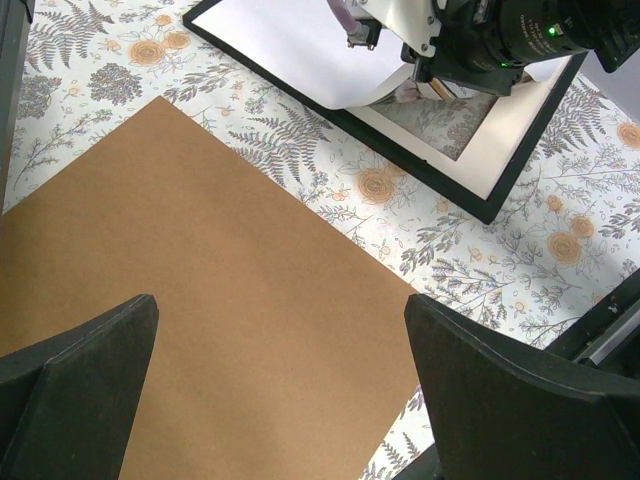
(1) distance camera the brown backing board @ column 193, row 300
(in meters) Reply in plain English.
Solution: Seen from the camera, the brown backing board @ column 193, row 300 lies at a depth of 0.391 meters.
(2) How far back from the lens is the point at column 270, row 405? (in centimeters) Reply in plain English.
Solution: Seen from the camera, the point at column 270, row 405 lies at a depth of 36.8 centimeters.
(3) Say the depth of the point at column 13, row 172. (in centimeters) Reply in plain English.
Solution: From the lens, the point at column 13, row 172 is about 40.8 centimeters away.
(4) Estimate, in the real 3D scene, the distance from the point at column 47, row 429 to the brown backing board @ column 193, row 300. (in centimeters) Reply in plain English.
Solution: The distance separating the point at column 47, row 429 and the brown backing board @ column 193, row 300 is roughly 32.3 centimeters.
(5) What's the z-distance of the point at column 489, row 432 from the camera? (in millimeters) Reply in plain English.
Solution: The point at column 489, row 432 lies at roughly 92 millimeters from the camera.
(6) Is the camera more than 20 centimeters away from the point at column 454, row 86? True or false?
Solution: True
